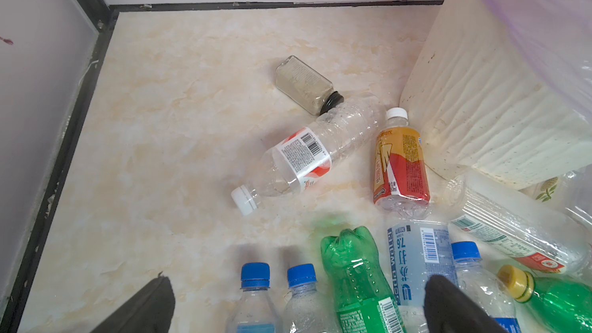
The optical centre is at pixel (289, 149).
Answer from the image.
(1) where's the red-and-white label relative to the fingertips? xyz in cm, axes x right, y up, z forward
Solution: (1.3, 3.5, 21.6)
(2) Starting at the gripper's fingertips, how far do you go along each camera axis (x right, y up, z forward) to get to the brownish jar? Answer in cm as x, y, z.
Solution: (1.3, 13.3, 29.6)
